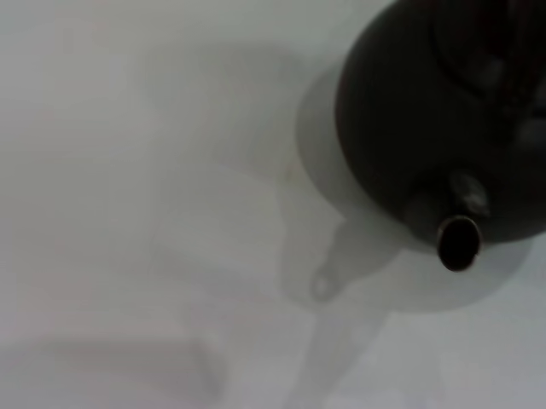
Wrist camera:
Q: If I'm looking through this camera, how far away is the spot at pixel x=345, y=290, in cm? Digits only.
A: 25.3
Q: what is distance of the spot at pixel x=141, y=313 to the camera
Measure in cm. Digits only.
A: 24.0
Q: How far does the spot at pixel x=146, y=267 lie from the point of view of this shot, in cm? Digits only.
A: 25.2
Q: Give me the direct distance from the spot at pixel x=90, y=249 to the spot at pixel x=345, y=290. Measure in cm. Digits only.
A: 12.5
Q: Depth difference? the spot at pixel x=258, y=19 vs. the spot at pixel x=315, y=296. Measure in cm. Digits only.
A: 9.0
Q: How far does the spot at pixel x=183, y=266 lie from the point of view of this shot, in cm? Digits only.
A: 25.3
